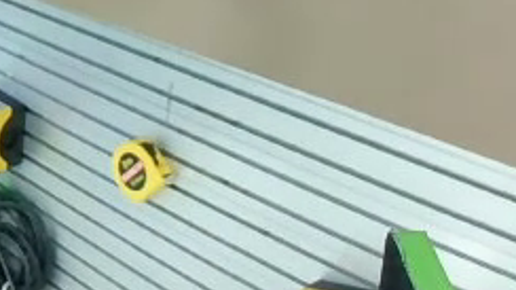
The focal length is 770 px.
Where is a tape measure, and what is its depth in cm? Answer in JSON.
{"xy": [144, 170], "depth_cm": 74.6}
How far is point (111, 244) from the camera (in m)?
0.828
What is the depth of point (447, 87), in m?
0.404
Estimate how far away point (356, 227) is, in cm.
61.3
